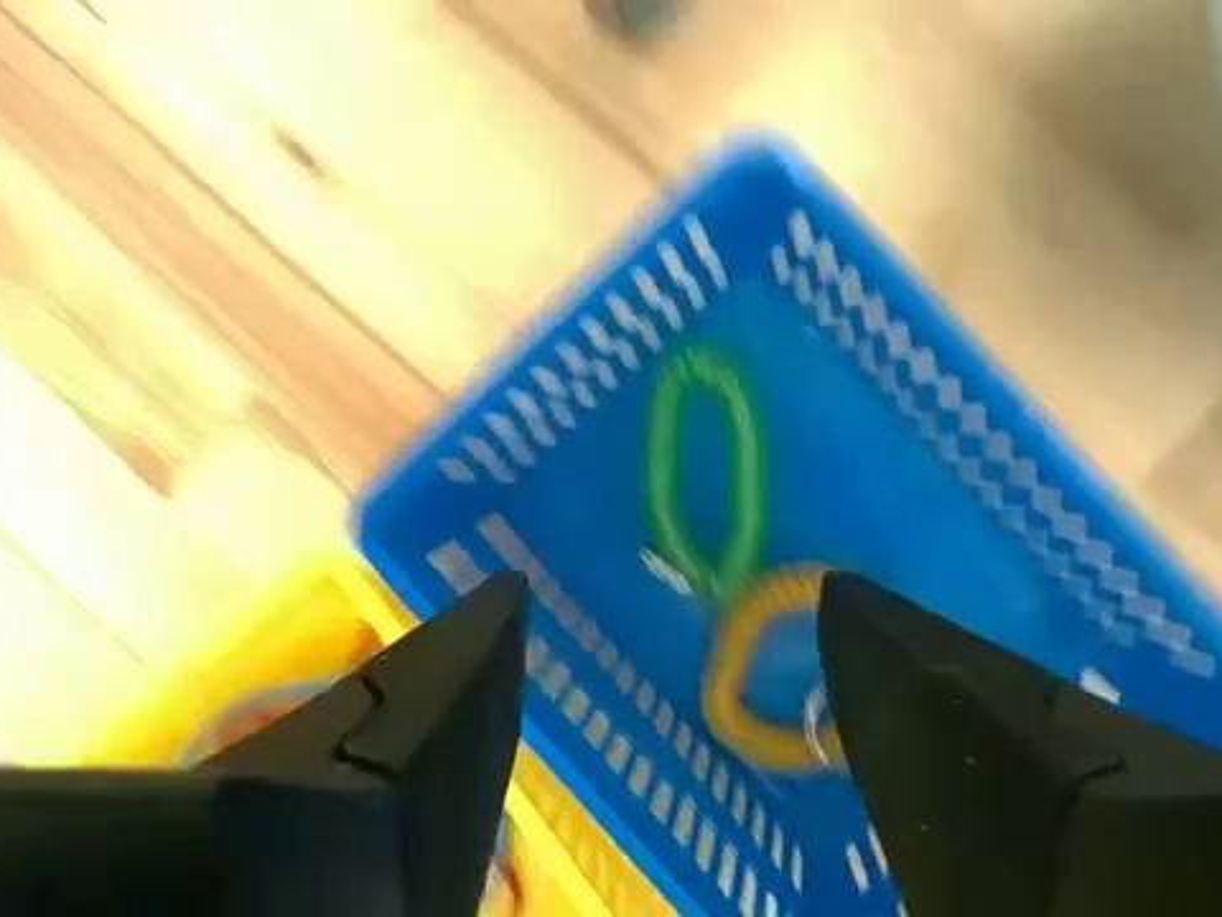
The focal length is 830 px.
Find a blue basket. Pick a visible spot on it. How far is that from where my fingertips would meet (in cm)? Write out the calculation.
Where the fingertips would meet: at (677, 603), depth ≈ 10.9 cm
Blue basket: at (978, 436), depth ≈ 16.4 cm
Ahead = object depth - fingertip depth = 16.4 - 10.9 = 5.5 cm
Right of the fingertips ≈ 6.6 cm
Down from the fingertips ≈ -2.4 cm
Straight-line distance = √(ahead² + right² + down²) = √(5.5² + 6.6² + (-2.4)²) = 8.9 cm
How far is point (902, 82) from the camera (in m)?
0.20
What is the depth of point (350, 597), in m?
0.17
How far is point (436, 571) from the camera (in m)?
0.17
